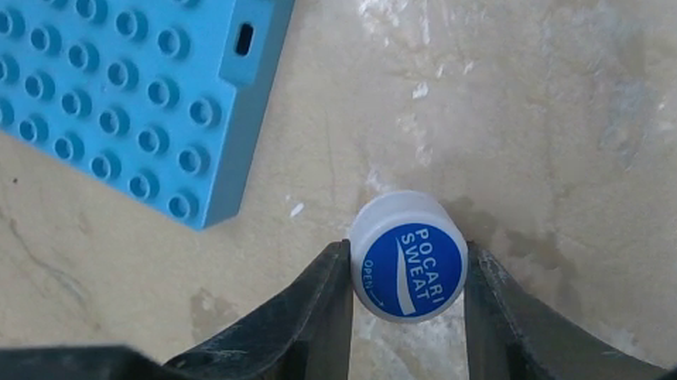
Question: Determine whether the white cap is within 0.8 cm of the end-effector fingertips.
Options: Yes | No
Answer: No

